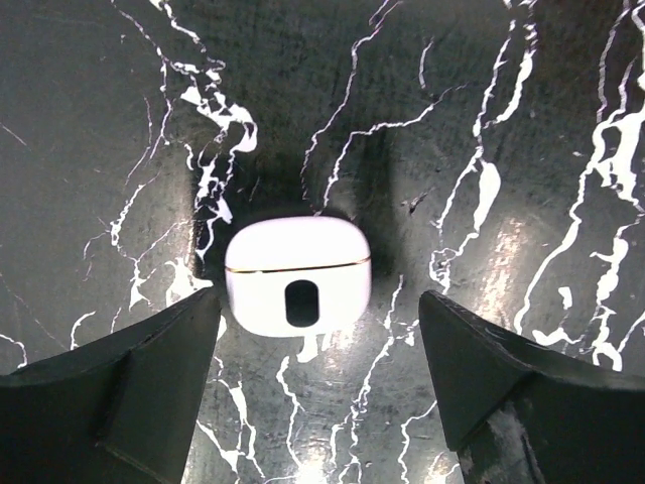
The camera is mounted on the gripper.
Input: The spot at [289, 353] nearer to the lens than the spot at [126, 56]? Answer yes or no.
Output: No.
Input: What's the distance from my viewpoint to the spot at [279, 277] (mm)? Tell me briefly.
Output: About 137 mm.
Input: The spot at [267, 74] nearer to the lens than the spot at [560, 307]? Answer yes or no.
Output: Yes.
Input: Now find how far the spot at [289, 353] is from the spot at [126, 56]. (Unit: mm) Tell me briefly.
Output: ~131 mm
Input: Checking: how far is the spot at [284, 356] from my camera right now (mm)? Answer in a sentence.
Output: I'd estimate 173 mm.
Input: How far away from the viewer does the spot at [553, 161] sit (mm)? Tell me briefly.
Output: About 158 mm from the camera.
